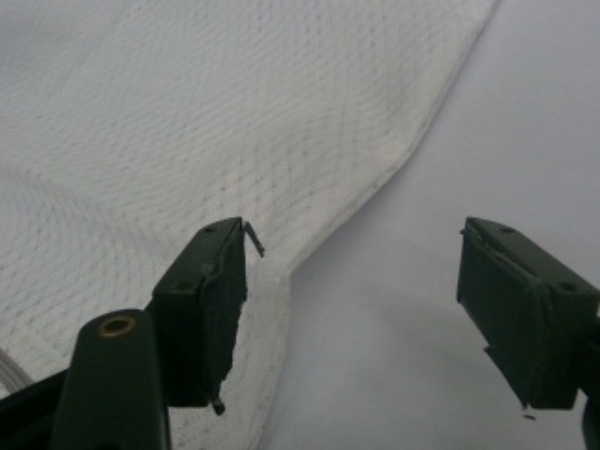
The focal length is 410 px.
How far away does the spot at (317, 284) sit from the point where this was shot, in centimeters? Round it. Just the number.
16
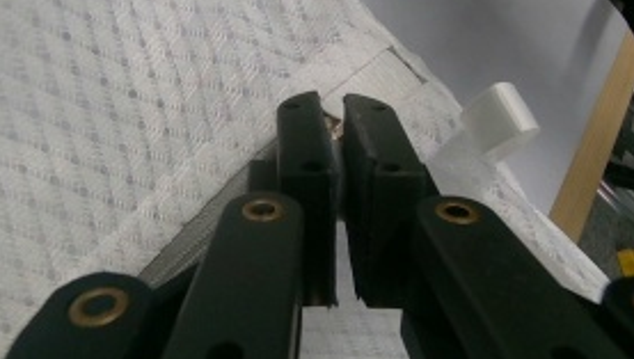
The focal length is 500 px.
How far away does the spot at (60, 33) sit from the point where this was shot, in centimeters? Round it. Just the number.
13
